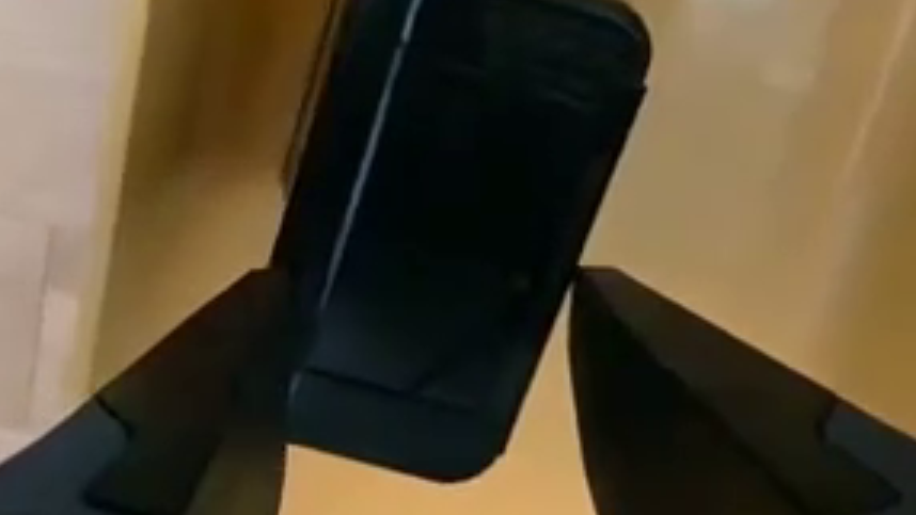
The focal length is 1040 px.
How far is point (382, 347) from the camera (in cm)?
11.1
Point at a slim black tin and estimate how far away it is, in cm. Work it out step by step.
Location: (459, 203)
Edge pixels: (293, 155), (585, 240)
Size in the image = sqrt((585 - 293)**2 + (240 - 155)**2) = 304 px
True size ~ 3.2 cm
Distance = focal length * true size / size in the image = 1040 * 3.2 / 304 = 10.9 cm
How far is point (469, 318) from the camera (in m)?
0.110
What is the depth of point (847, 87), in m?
0.182
